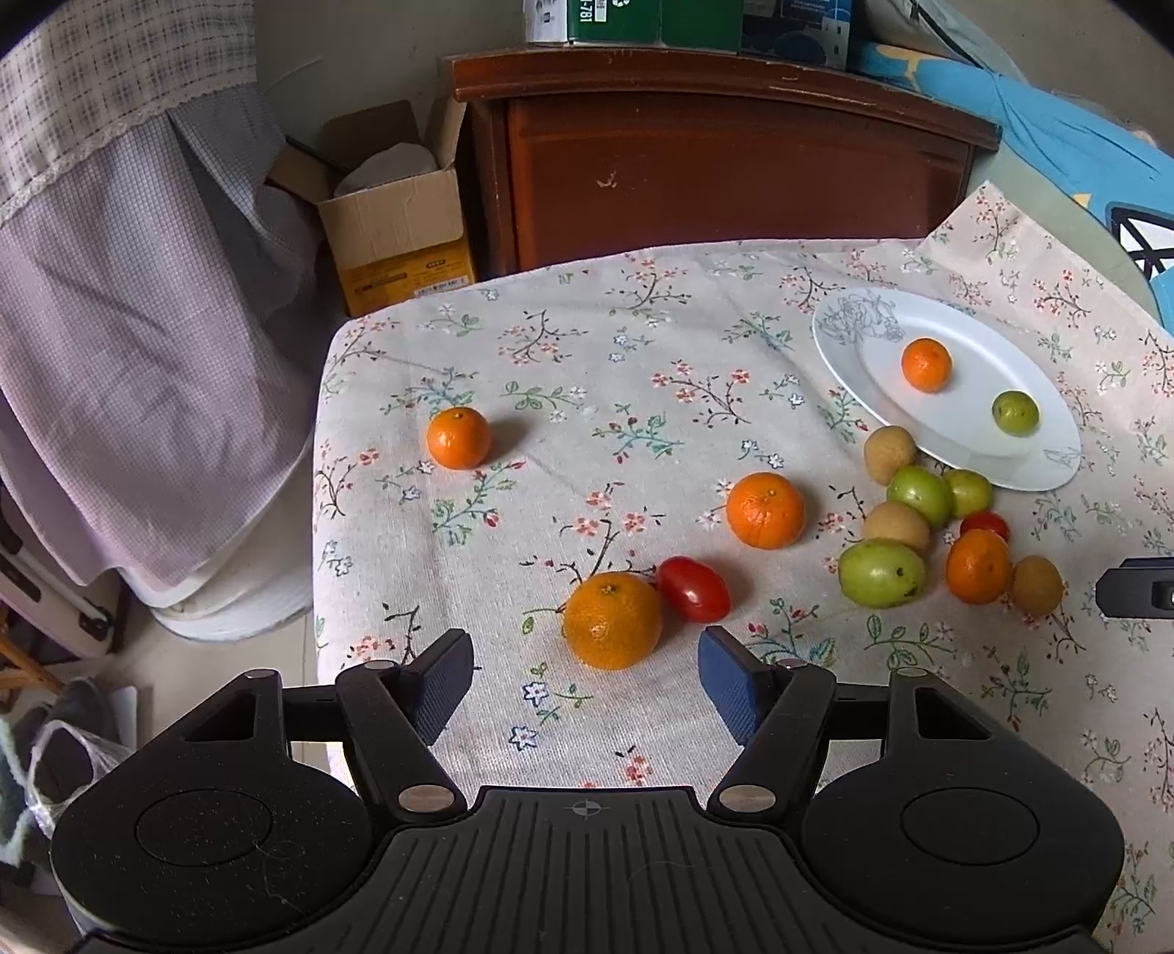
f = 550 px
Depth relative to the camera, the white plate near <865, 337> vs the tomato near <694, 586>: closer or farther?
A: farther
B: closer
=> A
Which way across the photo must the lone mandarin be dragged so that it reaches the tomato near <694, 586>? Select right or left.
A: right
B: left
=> A
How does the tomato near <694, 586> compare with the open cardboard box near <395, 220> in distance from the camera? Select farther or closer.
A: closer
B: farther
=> A
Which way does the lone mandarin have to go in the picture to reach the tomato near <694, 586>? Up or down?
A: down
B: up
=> A
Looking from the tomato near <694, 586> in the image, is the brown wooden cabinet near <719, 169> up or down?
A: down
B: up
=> B
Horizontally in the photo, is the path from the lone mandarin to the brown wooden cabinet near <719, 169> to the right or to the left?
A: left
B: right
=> B
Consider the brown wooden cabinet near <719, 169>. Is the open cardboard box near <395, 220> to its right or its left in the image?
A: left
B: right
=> A
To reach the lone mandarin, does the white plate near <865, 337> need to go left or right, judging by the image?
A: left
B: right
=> A
